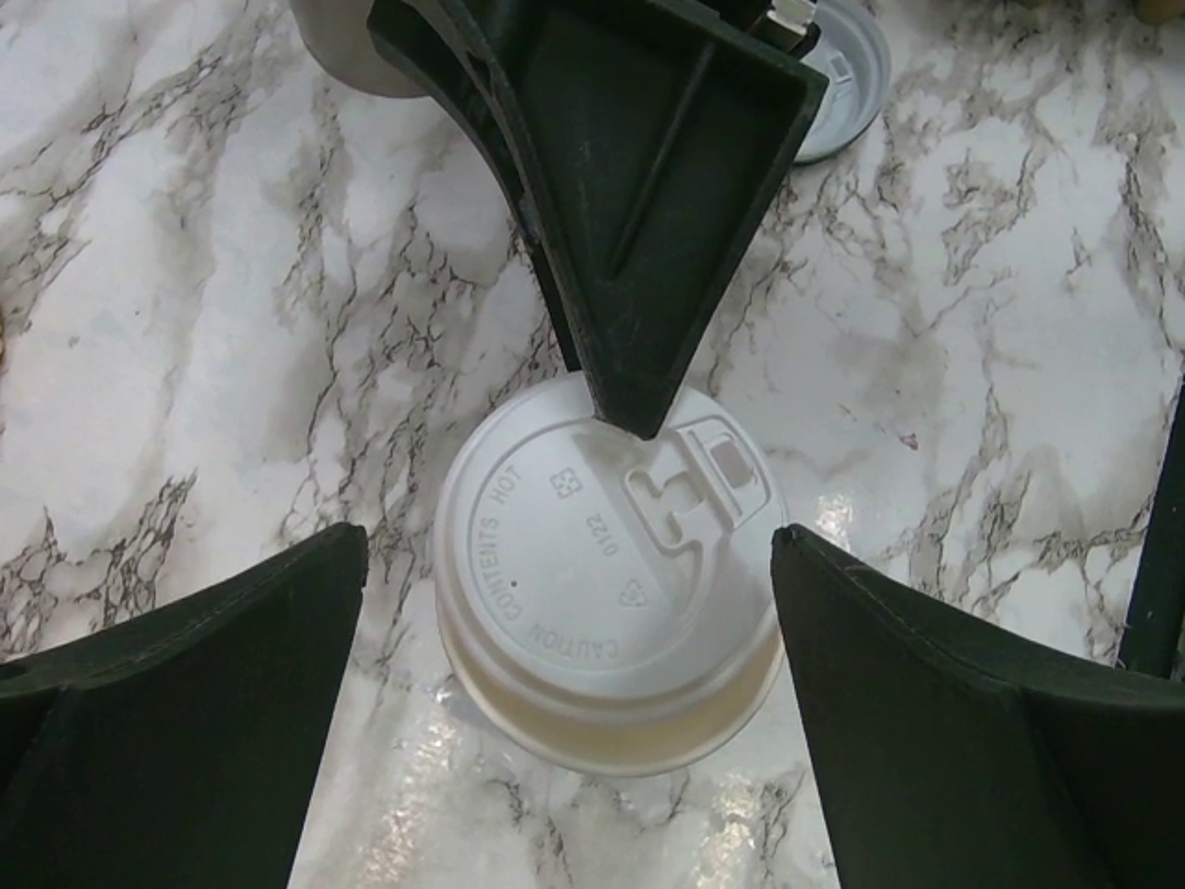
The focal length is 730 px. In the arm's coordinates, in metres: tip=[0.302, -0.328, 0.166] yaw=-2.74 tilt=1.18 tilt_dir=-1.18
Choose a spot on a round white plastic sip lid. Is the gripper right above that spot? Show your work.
Round white plastic sip lid: pixel (848, 54)
Spot straight below the gripper: (566, 559)
Error right in the image ≈ 0.131 m
Error up in the image ≈ 0.260 m
Image right, in the arm's axes = (cos(yaw), sin(yaw)) = (cos(-2.74), sin(-2.74)) = (-0.920, -0.391)
Image up, in the arm's axes = (-sin(yaw), cos(yaw)) = (0.391, -0.920)
Move = error right * image right + error up * image up = 0.131 * (-0.920, -0.391) + 0.260 * (0.391, -0.920) = (-0.019, -0.290) m
Target = tip + move = (0.302, -0.328) + (-0.019, -0.290) = (0.283, -0.618) m
Distance to move = sqrt((-0.019)^2 + (-0.290)^2) = 0.291 m
Lined up (within 0.02 m)? 0.291 >= 0.02, so no
